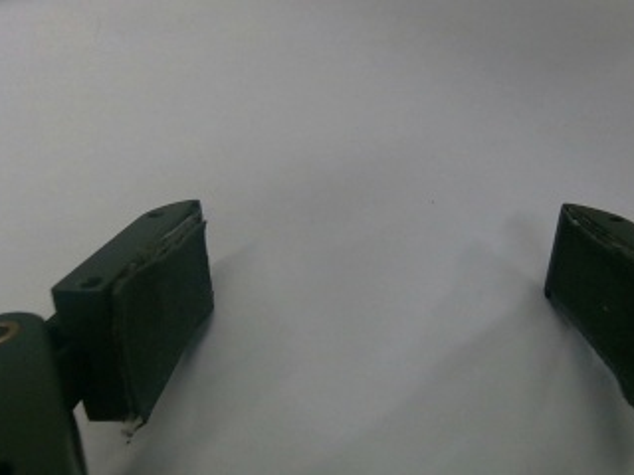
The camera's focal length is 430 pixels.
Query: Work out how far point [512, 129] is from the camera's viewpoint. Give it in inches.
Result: ~5 in
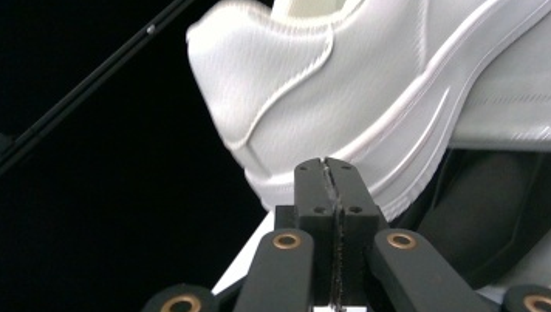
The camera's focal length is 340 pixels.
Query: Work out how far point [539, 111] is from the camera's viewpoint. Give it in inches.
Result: ~5 in
